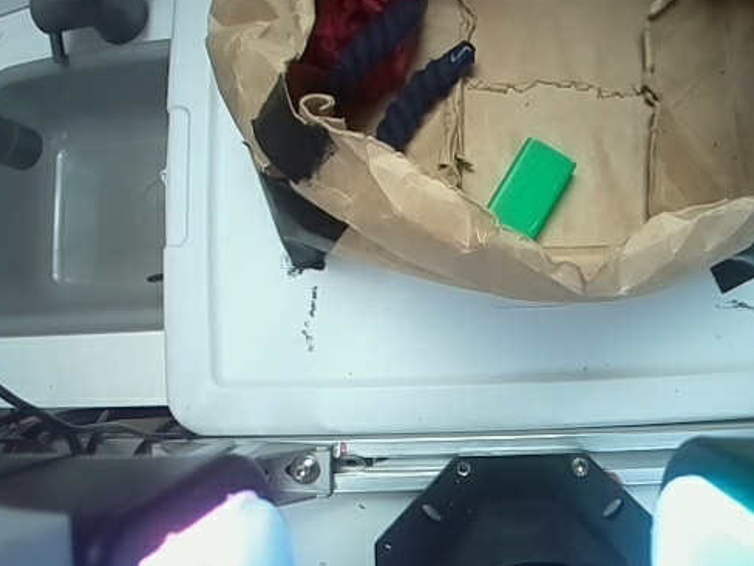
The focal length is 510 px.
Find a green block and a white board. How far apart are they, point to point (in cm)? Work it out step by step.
Green block: pixel (533, 186), depth ≈ 26.2 cm
White board: pixel (524, 359), depth ≈ 27.7 cm
Gap across the image ≈ 9.0 cm
Depth gap = 27.7 − 26.2 = 1.5 cm
Straight-line distance = √(gap across the image² + depth gap²) = √(9.0² + 1.5²) = 9.1 cm
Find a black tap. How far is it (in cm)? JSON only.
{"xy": [10, 138], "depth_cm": 32.3}
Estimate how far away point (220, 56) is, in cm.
18.9
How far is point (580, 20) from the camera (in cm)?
28.4
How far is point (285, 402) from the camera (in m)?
0.278
